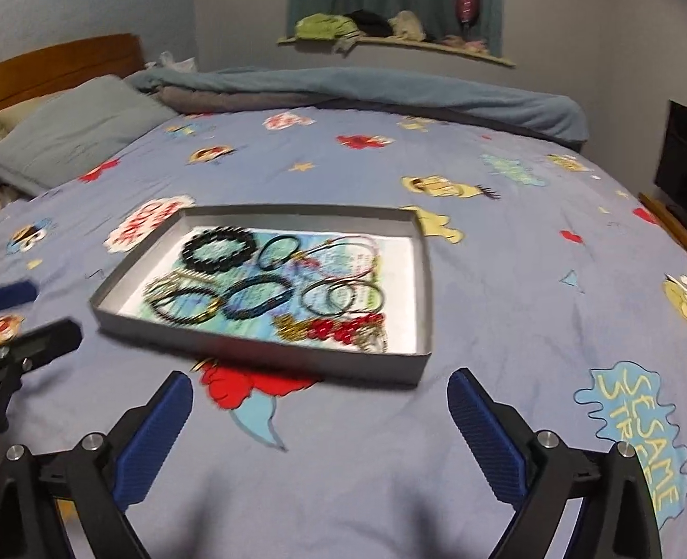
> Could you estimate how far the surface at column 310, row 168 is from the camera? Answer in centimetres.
54.3
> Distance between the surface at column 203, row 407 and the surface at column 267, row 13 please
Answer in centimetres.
243.5
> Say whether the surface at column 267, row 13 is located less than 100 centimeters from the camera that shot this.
No
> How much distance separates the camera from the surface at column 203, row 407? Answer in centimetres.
18.9
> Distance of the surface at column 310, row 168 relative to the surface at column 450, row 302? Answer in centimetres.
37.8
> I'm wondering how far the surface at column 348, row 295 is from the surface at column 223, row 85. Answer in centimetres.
111.7
